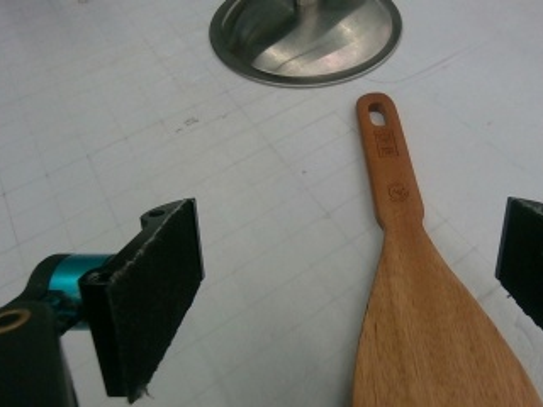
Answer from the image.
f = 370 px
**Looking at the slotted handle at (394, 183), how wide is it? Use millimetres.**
24

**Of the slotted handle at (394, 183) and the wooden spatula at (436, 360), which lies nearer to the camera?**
wooden spatula

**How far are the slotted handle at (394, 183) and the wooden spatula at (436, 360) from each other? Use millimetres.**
87

